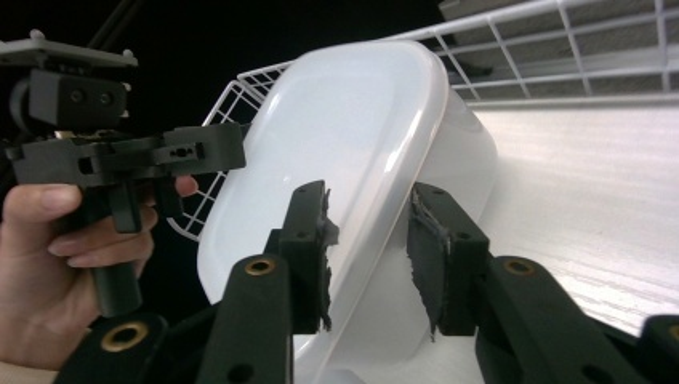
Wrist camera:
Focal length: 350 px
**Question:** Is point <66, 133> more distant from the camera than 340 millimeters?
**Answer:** no

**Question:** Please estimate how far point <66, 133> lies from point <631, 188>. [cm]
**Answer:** The distance is about 41.1 centimeters.

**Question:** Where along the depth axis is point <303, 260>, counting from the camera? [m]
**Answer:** 0.076 meters.

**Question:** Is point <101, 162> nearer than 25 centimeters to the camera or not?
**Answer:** yes

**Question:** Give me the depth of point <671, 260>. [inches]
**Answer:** 9.8 inches.

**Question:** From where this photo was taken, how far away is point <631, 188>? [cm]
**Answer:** Around 28.8 centimeters.

